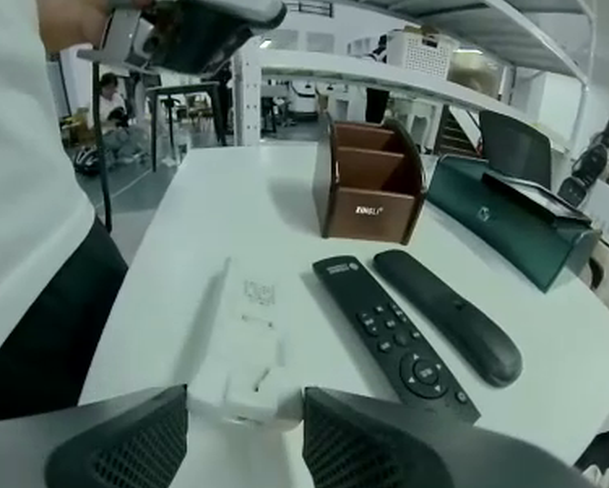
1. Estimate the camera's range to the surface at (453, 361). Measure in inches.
about 6.3 in
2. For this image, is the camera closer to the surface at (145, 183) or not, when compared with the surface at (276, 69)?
nope
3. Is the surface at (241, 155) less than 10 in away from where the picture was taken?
nope
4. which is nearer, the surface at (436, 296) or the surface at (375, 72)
the surface at (436, 296)
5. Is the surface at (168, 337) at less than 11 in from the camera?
yep
